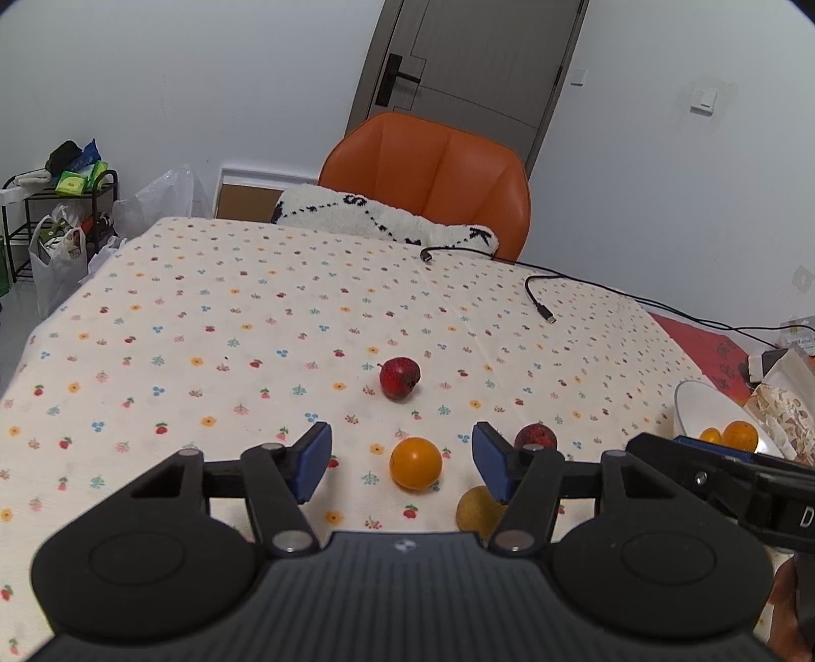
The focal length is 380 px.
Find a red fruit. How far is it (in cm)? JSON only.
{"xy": [399, 377], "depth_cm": 22.0}
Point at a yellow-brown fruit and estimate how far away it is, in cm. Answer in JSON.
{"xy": [476, 512], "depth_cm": 15.3}
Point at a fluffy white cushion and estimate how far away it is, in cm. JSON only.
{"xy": [366, 214], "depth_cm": 74.0}
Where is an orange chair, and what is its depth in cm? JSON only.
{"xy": [433, 173], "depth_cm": 82.9}
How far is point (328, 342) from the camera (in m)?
0.255
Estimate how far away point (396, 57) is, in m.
1.220
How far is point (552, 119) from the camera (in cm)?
147.3
